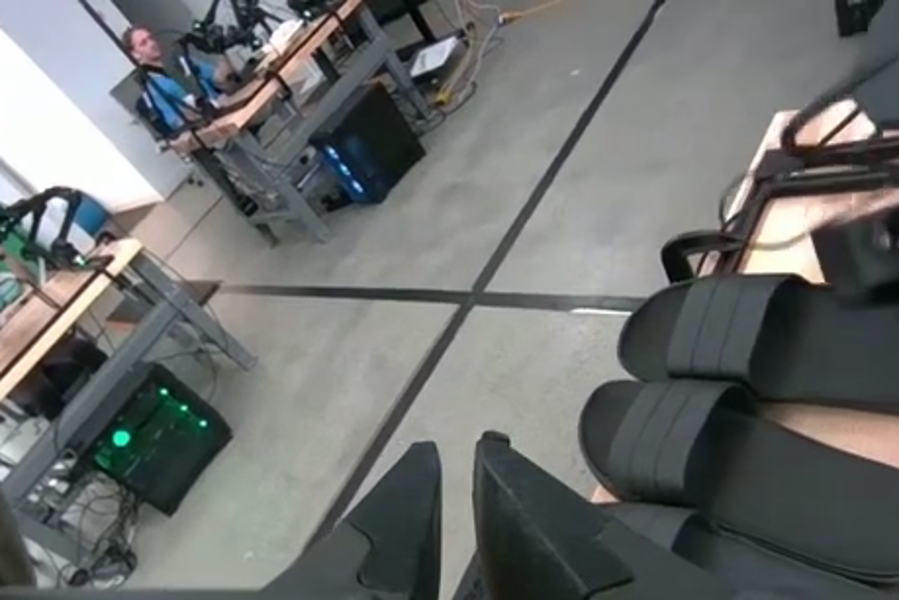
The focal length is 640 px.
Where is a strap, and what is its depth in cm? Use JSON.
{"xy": [717, 330], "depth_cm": 48.9}
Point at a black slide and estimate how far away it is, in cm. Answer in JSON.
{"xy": [682, 450], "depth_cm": 44.2}
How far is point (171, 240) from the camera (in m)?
5.456
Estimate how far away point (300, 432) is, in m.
2.640
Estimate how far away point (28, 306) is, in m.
2.822
